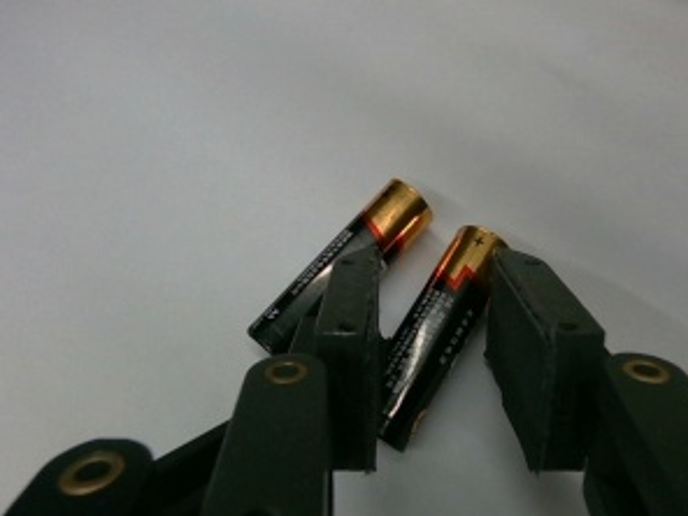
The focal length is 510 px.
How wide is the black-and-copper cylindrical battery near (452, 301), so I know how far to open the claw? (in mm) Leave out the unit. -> 13
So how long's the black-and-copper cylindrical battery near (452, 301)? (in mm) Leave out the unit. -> 48
